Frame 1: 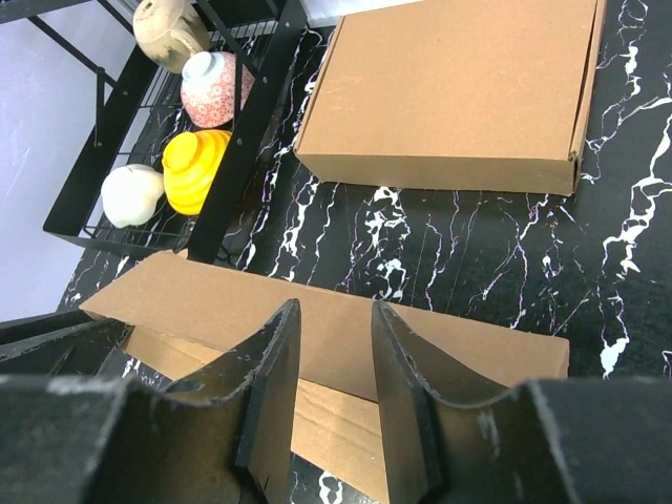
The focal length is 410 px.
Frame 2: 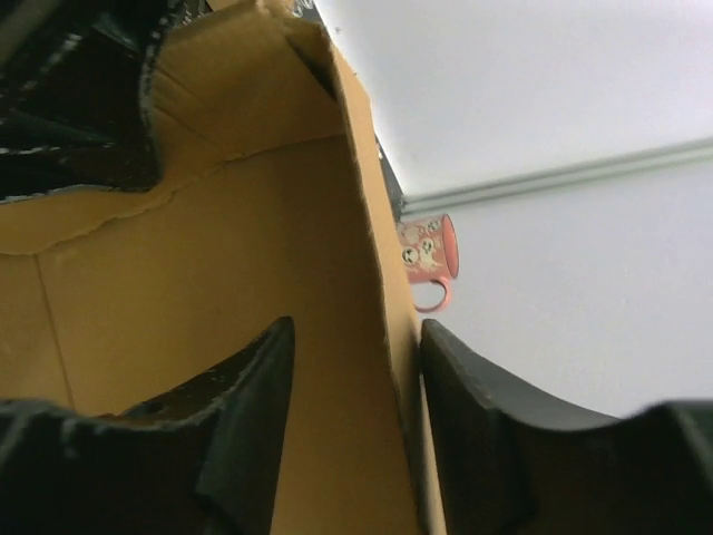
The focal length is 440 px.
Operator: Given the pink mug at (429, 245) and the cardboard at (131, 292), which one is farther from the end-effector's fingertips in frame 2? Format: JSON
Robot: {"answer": "pink mug"}
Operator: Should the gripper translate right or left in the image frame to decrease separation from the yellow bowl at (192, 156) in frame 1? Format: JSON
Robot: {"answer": "left"}
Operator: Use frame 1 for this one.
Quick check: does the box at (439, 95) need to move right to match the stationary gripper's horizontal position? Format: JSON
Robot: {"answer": false}
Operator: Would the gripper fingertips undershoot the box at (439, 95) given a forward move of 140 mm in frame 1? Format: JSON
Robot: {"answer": true}
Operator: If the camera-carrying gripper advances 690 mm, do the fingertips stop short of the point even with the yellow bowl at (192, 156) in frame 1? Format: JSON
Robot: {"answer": false}
